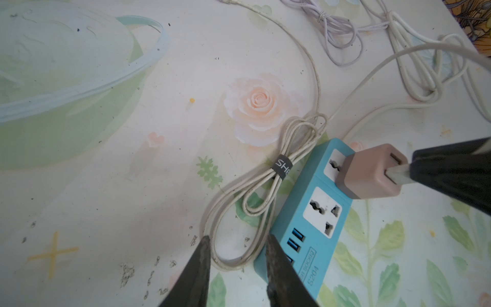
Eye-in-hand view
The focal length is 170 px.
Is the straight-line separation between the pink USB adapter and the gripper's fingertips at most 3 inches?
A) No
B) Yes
A

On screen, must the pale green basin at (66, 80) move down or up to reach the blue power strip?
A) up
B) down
B

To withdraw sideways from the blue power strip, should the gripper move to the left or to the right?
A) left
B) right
A

